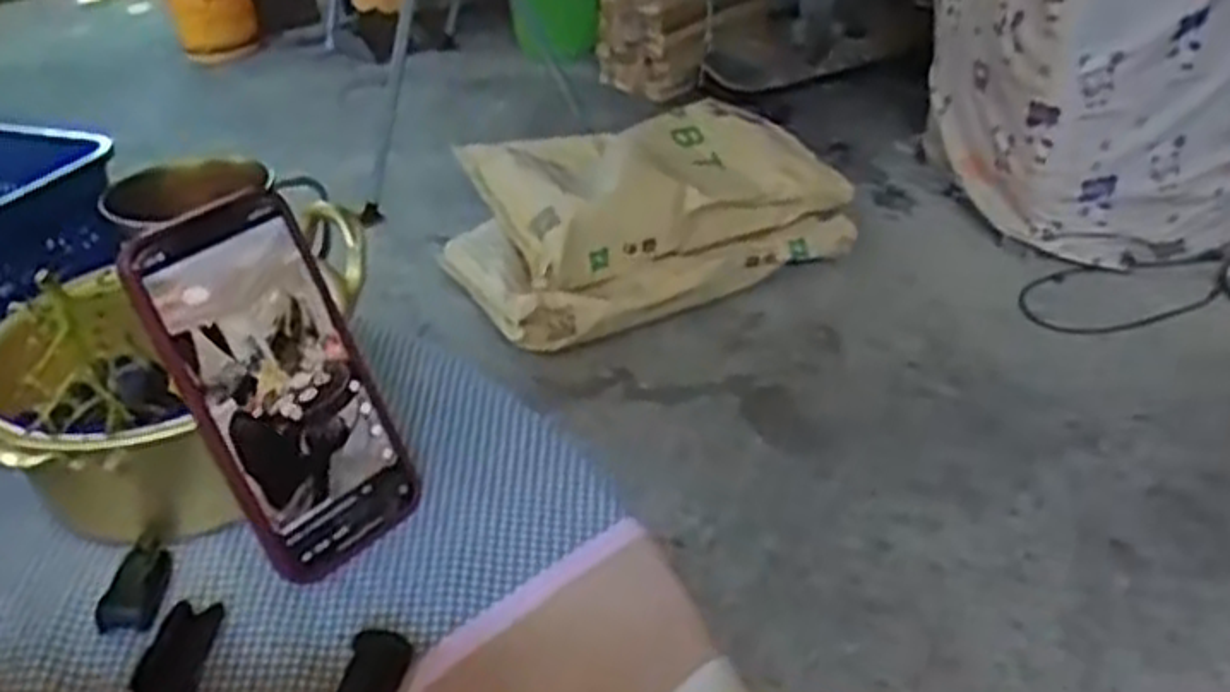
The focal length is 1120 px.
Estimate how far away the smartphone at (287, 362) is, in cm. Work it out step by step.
Edges: (192, 211), (362, 551)
Physical size across the view ≈ 16.2 cm
Apparent size = √((362 - 192)² + (551 - 211)²) = 380 px
Distance = focal length × physical size / apparent size = 1120 × 16.2 / 380 = 47.7 cm
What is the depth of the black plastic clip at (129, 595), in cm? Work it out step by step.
Edges: (140, 546), (103, 634)
Physical size across the view ≈ 4.0 cm
Apparent size = √((140 - 103)² + (634 - 546)²) = 95 px
Distance = focal length × physical size / apparent size = 1120 × 4.0 / 95 = 47.2 cm
